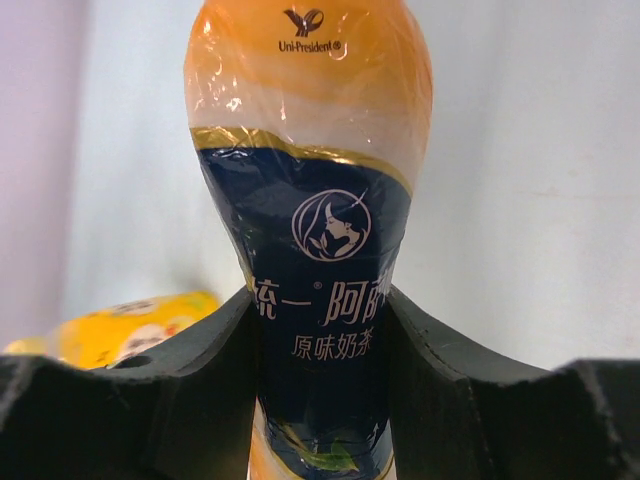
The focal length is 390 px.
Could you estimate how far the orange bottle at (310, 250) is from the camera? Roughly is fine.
I'd estimate 9 cm.
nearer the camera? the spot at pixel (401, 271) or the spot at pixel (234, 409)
Closer: the spot at pixel (234, 409)
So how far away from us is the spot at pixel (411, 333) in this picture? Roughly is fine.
The spot at pixel (411, 333) sits about 9 cm away.
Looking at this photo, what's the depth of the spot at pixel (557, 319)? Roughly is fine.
Estimated at 32 cm.
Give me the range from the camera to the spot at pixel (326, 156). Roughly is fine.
Looks like 8 cm.
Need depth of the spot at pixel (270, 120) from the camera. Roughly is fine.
Its depth is about 8 cm.
